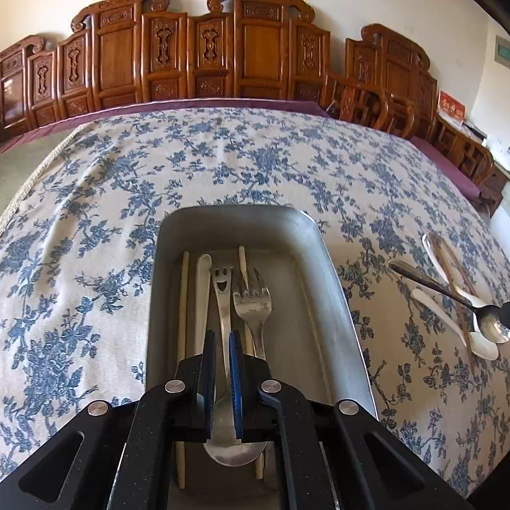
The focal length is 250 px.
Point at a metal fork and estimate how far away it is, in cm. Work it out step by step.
Position in the image: (251, 303)
Edges: (243, 320), (271, 308)
Apparent size = sqrt((271 - 243)^2 + (320 - 308)^2) = 30 px
Physical size ≈ 2.2 cm
Distance from the camera = focal length * physical size / apparent size = 250 * 2.2 / 30 = 18.3 cm
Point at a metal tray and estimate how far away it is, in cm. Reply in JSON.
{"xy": [312, 346], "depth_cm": 18.2}
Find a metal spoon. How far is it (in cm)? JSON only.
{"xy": [224, 447], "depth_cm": 12.3}
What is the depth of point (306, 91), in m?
0.94
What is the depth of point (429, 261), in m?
0.24
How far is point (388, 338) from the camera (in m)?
0.18
